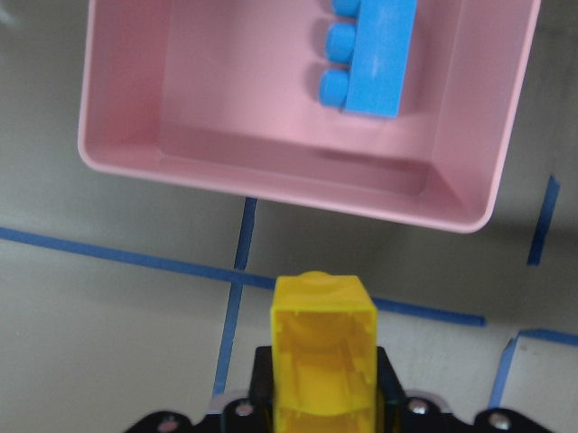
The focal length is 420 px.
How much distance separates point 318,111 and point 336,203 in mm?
107

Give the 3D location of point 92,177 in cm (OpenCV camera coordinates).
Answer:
(-16.7, -3.5, 35.2)

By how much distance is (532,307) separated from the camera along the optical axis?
35.5cm

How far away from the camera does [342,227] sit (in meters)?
0.352

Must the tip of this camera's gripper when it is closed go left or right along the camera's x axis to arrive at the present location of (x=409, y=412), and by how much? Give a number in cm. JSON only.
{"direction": "right", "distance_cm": 1.9}

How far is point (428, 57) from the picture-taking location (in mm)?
329

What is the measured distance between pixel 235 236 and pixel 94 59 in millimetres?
169

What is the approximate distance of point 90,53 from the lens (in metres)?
0.239

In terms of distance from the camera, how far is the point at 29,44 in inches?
13.30

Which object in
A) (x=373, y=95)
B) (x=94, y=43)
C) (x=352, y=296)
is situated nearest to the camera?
(x=352, y=296)

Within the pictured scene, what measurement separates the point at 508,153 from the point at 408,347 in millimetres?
183

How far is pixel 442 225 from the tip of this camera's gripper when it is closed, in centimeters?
12.7

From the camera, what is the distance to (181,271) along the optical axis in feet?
1.183

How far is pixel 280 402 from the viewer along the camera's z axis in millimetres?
132

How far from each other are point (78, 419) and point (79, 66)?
12.31 inches

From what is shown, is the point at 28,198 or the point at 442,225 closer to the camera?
the point at 442,225

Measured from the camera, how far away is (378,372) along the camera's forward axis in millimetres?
135

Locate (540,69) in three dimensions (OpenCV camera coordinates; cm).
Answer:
(19.6, -11.8, 32.9)

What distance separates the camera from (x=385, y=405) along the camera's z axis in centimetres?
11.9

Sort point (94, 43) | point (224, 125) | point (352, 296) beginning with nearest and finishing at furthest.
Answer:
point (352, 296) → point (94, 43) → point (224, 125)

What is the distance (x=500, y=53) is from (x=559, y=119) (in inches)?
4.58

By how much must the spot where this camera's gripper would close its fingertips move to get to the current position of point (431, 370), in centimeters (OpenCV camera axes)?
(11.0, 7.6, 20.6)

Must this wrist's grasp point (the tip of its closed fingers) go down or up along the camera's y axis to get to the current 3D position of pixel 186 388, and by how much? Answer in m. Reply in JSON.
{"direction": "down", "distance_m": 0.095}

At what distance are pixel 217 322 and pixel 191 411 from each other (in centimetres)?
8.9

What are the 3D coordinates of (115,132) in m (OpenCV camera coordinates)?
(-0.118, -0.058, 0.281)

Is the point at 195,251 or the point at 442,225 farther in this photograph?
the point at 195,251

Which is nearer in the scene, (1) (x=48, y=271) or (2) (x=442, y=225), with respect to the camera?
(2) (x=442, y=225)
